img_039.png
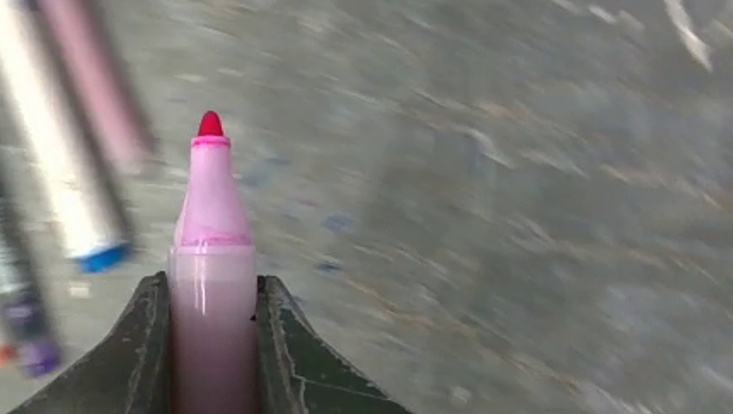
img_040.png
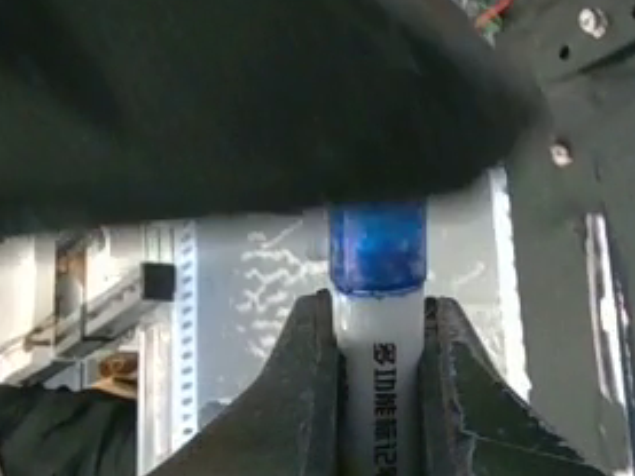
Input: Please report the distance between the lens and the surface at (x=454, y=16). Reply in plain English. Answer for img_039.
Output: The surface at (x=454, y=16) sits about 8 in away.
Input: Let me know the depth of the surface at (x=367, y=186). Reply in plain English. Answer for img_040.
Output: Close to 3 in.
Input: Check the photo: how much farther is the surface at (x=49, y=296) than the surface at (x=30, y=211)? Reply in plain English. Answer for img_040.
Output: My estimate is 35 in.
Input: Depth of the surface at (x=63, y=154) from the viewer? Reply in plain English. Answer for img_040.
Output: It's about 3 in away.
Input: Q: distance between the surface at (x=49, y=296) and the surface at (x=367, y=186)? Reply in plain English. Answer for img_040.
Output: Around 36 in, point to point.
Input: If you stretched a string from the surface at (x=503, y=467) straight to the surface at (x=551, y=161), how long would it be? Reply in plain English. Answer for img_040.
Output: 13 in or so.
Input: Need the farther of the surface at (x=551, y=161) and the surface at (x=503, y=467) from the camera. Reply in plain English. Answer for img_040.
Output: The more distant is the surface at (x=551, y=161).
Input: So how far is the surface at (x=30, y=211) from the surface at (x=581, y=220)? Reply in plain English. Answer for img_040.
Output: My estimate is 13 in.
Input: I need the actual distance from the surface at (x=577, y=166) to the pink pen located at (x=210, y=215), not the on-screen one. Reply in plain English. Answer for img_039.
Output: About 5 in.
